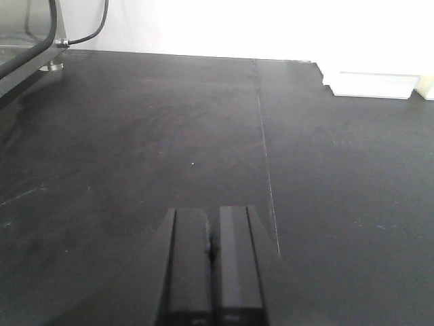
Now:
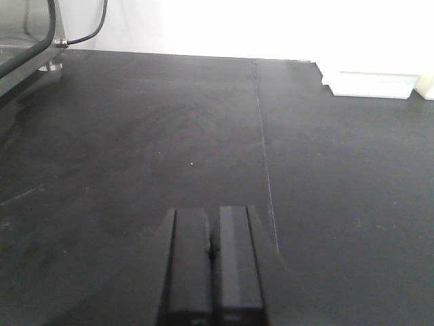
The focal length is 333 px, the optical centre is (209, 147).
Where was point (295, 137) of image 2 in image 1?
[296, 137]
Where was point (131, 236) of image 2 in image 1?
[133, 235]
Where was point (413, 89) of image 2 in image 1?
[414, 90]
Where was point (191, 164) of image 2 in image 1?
[192, 163]
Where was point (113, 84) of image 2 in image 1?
[114, 84]
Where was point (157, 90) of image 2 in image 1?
[158, 90]
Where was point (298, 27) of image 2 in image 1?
[298, 27]
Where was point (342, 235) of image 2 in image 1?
[343, 235]
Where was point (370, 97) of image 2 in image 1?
[371, 97]
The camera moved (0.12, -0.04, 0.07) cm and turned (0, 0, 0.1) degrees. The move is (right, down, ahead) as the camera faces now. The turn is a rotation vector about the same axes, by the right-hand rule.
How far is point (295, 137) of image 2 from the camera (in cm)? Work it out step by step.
Same point in image 1: (296, 137)
Lens distortion: small
Without the rotation = (296, 137) rotated by (0, 0, -0.1) degrees = (296, 137)
Shift in x = 296 - 295 = 1 px, too small to triangulate
Estimated depth ~ 47.6 cm
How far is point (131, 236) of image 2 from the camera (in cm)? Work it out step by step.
Same point in image 1: (133, 235)
Lens distortion: small
Without the rotation = (133, 235) rotated by (0, 0, -0.1) degrees = (133, 235)
Shift in x = 133 - 131 = 2 px, too small to triangulate
Estimated depth ~ 31.2 cm
